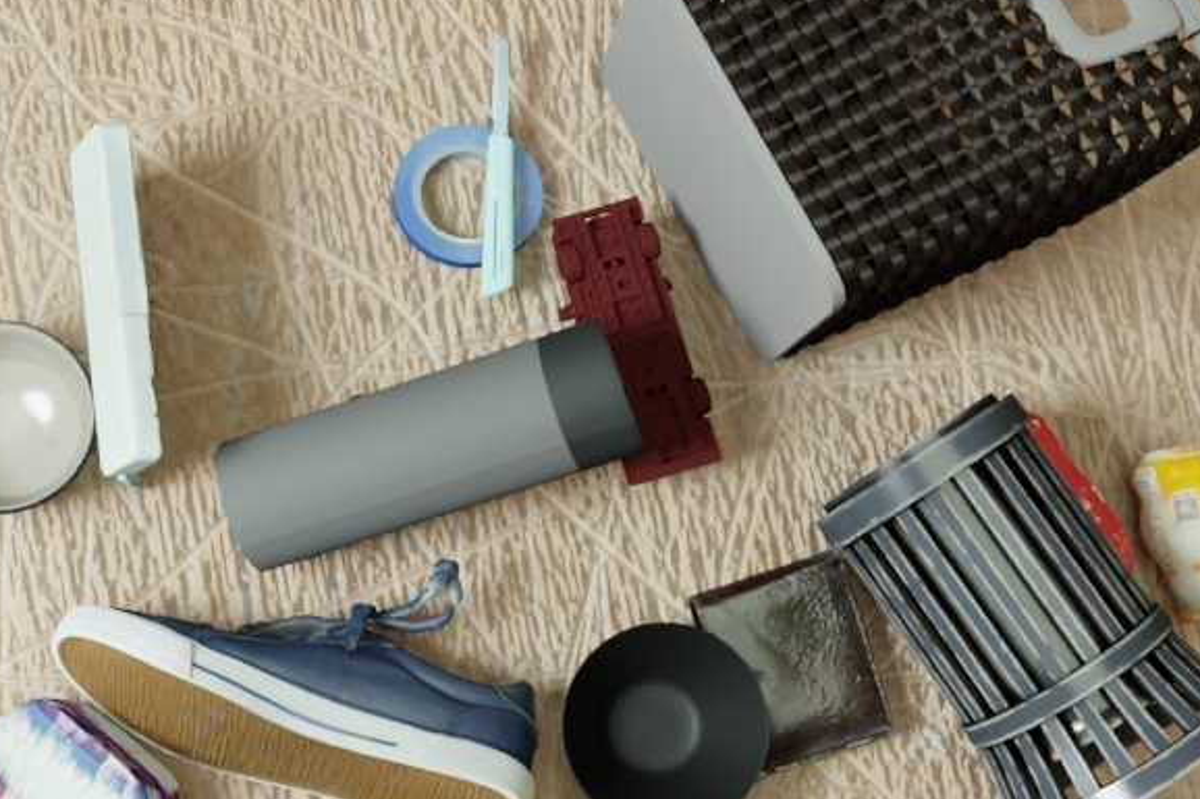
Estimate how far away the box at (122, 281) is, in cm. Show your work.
Edges: (99, 124), (131, 482)
Actual size across the view ≈ 21.1 cm
Size in pixels = √((131 − 99)² + (482 − 124)²) = 359 px
Focal length ≈ 1910 px
Distance = focal length × actual size / size in pixels = 1910 × 21.1 / 359 = 112.3 cm
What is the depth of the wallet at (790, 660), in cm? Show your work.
Edges: (758, 573), (819, 757)
Actual size across the view ≈ 11.9 cm
Size in pixels = √((819 − 758)² + (757 − 573)²) = 194 px
Distance = focal length × actual size / size in pixels = 1910 × 11.9 / 194 = 117.2 cm
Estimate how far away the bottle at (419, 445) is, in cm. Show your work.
Edges: (361, 454), (484, 454)
Actual size across the view ≈ 7.6 cm
Size in pixels = 484 − 361 = 123 px
Distance = focal length × actual size / size in pixels = 1910 × 7.6 / 123 = 118.0 cm
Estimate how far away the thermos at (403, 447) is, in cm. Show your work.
Edges: (224, 515), (623, 385)
Actual size across the view ≈ 24.6 cm
Size in pixels = √((623 − 224)² + (515 − 385)²) = 420 px
Distance = focal length × actual size / size in pixels = 1910 × 24.6 / 420 = 111.9 cm
